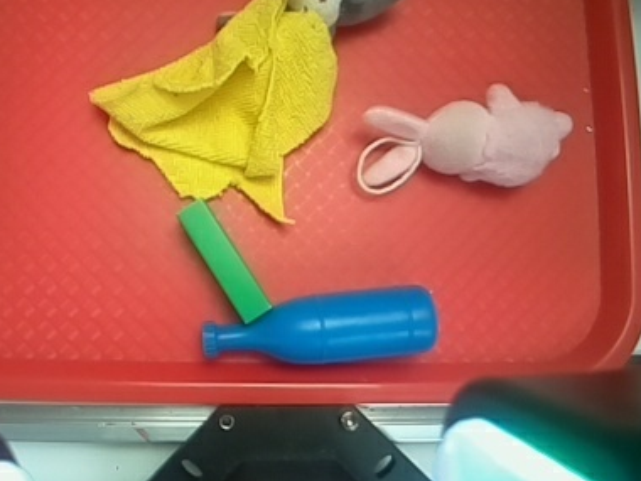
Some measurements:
camera proximity the green block at (x=223, y=262) vs the surface at (x=577, y=286) ... the green block at (x=223, y=262)
the surface at (x=66, y=188) camera depth ... 26.5 cm
the blue bottle at (x=321, y=326) distance from lens ... 25.6 cm
depth reading for the surface at (x=554, y=24) ... 31.9 cm
d_depth(the surface at (x=425, y=68), the surface at (x=139, y=134)) ... 4.2 cm
the green block at (x=223, y=262) ↔ the blue bottle at (x=321, y=326) distance ... 5.3 cm
the surface at (x=393, y=201) z distance from camera ... 29.2 cm
